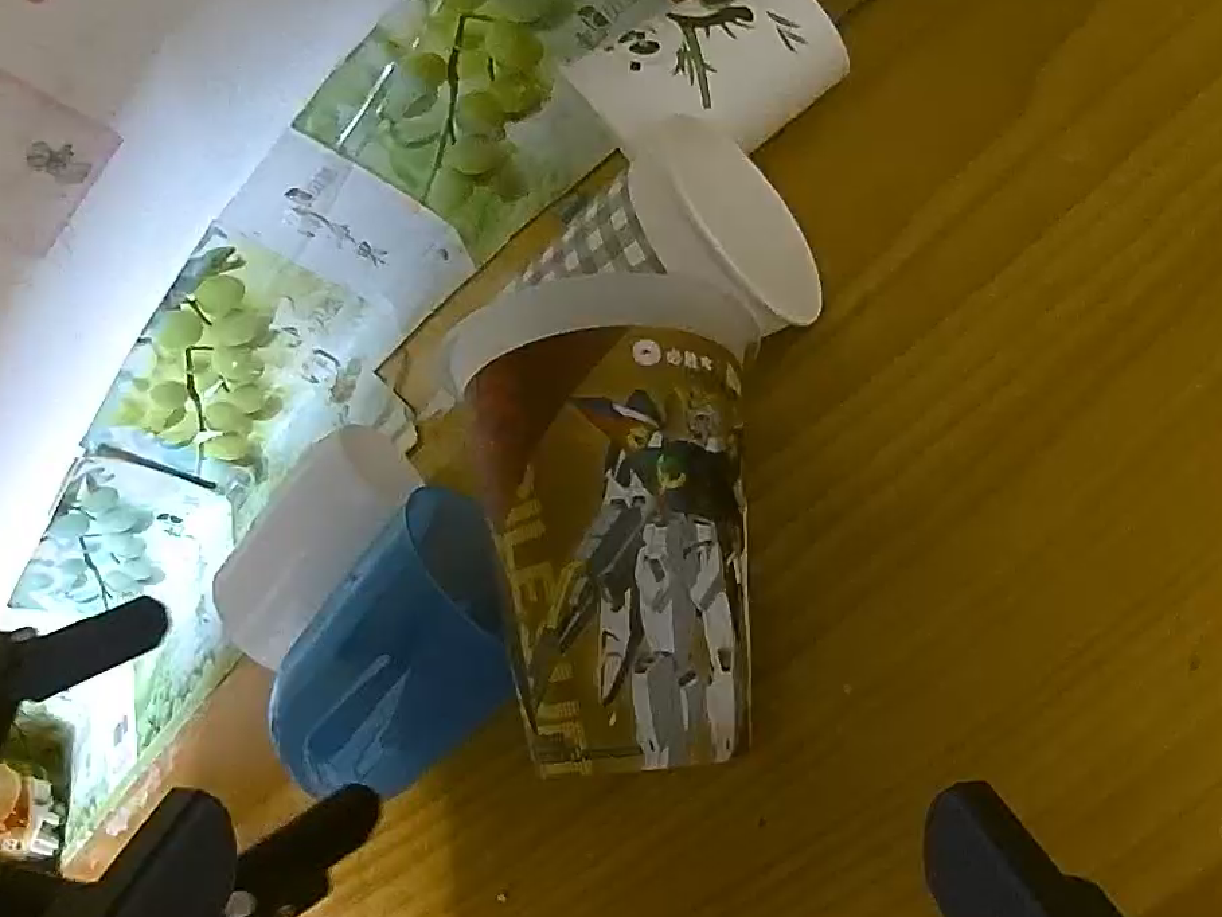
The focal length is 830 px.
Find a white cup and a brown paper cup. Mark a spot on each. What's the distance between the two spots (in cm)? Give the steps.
White cup: pixel (350, 479), depth: about 29.7 cm
Brown paper cup: pixel (604, 430), depth: about 18.9 cm
Difference in the image plane: about 9.1 cm
Depth difference = 29.7 - 18.9 = 10.8 cm
Distance = sqrt(difference in the image plane^2 + depth difference^2) = sqrt(9.1^2 + 10.8^2) = 14.1 cm
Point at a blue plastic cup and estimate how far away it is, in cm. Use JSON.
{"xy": [402, 667], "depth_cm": 24.9}
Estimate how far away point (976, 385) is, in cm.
20.3
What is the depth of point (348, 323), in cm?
40.9
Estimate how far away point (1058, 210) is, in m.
0.197
